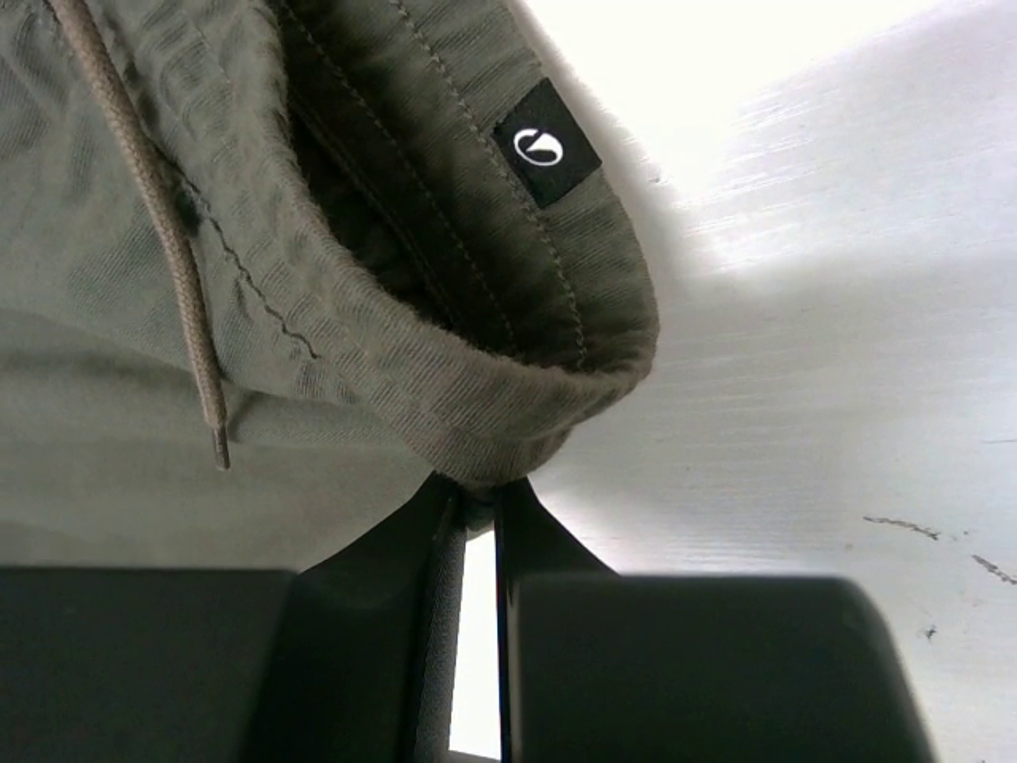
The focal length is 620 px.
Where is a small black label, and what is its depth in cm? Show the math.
Pixel: (542, 142)
Edges: (517, 105), (573, 188)
Size in the image = √((573 − 517)² + (188 − 105)²) = 100 px
Actual size ≈ 1.8 cm
Depth = focal length × actual size / size in the image = 620 × 1.8 / 100 = 11.2 cm
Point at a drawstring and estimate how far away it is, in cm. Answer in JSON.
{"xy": [80, 30], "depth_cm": 12.8}
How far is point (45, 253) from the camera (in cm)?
16.7
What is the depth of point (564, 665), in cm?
3.0
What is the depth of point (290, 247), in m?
0.129
